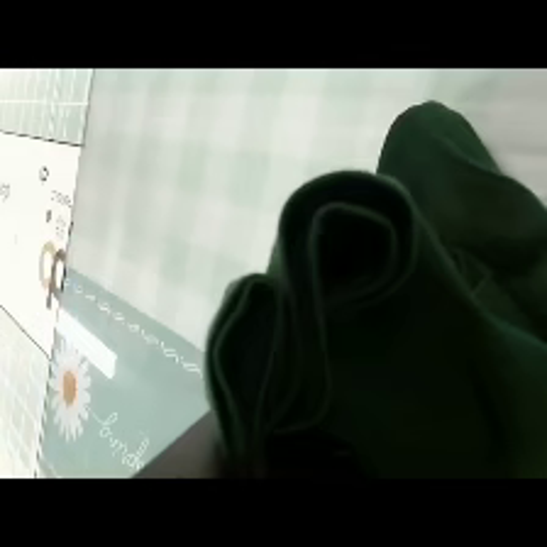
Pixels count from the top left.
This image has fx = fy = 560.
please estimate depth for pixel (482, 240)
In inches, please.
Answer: 9.7 in
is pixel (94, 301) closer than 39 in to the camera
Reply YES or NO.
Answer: YES
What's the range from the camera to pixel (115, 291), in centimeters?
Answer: 56.4 cm
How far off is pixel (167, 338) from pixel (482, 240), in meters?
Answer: 0.297 m
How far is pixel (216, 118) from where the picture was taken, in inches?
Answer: 16.9 in
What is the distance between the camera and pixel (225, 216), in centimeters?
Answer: 41.8 cm
